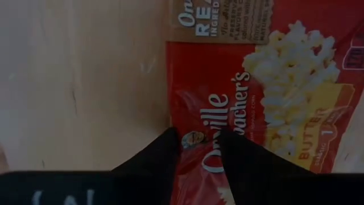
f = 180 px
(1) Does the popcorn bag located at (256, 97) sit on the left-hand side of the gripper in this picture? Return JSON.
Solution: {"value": false}
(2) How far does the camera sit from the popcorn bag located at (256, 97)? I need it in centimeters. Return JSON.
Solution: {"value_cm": 9.5}
